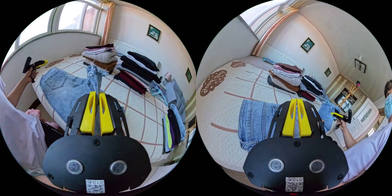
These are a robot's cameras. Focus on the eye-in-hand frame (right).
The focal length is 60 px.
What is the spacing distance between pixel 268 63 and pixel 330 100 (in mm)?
5414

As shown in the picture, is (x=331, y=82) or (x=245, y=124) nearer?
(x=245, y=124)

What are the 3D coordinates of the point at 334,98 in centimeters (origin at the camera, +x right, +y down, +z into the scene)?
(366.7, -10.3, 449.5)

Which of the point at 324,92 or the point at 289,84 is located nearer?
the point at 289,84

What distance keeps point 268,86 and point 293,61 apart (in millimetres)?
2543

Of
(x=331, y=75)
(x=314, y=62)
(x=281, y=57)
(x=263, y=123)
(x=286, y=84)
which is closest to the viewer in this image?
(x=263, y=123)

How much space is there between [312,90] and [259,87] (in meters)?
0.80

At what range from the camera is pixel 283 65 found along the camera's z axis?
58.0cm

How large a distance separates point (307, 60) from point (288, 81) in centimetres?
283.0

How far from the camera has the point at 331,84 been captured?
478.7 centimetres

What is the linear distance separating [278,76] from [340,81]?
5838 millimetres

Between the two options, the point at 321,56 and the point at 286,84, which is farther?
the point at 321,56

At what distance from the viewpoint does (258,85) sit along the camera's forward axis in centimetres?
50.9

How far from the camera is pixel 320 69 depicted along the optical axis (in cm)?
334.3

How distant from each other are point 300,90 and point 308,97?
21.7 cm

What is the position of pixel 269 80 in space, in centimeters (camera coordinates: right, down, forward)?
(-32.1, -25.6, 66.9)

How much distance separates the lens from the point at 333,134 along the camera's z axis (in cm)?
210.1

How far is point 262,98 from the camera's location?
434 mm

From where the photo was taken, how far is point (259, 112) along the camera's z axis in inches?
10.12

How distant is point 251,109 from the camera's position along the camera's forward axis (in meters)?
0.24

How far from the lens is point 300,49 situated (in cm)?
211.3

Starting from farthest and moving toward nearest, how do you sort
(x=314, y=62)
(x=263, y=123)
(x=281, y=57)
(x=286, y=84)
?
(x=314, y=62) → (x=281, y=57) → (x=286, y=84) → (x=263, y=123)

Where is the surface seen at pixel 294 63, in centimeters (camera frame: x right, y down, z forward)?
(1.0, -184.1, 253.5)
